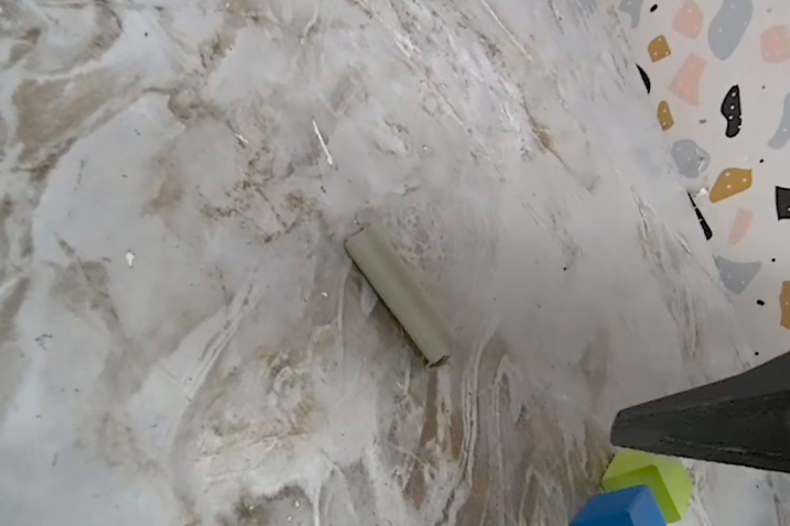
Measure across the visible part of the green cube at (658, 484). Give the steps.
Real span ≈ 4.2 cm
Opposite edges: (611, 463), (692, 500)
Span in pixels = √((692 − 611)² + (500 − 463)²) = 89 px
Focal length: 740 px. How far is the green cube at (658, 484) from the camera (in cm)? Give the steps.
Depth = focal length × real span ÷ span in pixels = 740 × 4.2 ÷ 89 = 34.9 cm
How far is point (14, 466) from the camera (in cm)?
17.1
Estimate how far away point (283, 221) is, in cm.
26.5
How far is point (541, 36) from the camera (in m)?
0.521
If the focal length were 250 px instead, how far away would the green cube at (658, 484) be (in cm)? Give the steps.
Depth = focal length × real span ÷ span in pixels = 250 × 4.2 ÷ 89 = 11.8 cm
